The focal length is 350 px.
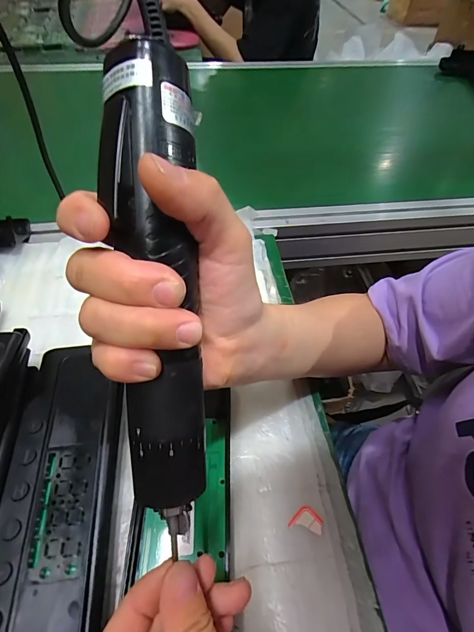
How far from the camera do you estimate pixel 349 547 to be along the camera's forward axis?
0.245 m

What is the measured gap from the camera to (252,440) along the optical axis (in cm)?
28.7

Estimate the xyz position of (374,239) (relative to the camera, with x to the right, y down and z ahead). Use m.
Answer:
(0.200, -0.111, 0.514)

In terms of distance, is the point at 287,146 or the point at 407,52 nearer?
the point at 287,146

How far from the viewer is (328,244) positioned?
0.513m

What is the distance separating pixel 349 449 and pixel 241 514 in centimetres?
26.5

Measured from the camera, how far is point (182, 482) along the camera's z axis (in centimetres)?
15.9

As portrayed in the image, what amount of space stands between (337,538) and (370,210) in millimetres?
415

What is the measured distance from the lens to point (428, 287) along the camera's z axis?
11.61 inches

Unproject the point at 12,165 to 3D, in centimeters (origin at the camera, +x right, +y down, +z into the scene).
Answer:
(-68.6, -45.9, 108.0)

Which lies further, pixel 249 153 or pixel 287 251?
pixel 249 153

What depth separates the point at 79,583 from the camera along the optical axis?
200 millimetres

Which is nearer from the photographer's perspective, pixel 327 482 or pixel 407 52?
pixel 327 482

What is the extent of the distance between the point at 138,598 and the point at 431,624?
25.9 centimetres

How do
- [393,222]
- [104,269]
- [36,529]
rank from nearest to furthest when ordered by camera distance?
1. [104,269]
2. [36,529]
3. [393,222]

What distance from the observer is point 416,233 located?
51.2cm

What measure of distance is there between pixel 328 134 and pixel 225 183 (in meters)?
0.368

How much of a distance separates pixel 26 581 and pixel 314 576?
174 mm

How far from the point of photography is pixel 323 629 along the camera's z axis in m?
0.215

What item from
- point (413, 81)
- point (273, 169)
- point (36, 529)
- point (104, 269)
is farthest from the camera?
point (273, 169)

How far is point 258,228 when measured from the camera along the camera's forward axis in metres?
0.471

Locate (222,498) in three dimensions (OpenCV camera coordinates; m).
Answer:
(-0.010, 0.130, 0.250)

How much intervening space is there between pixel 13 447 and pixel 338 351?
0.249 meters
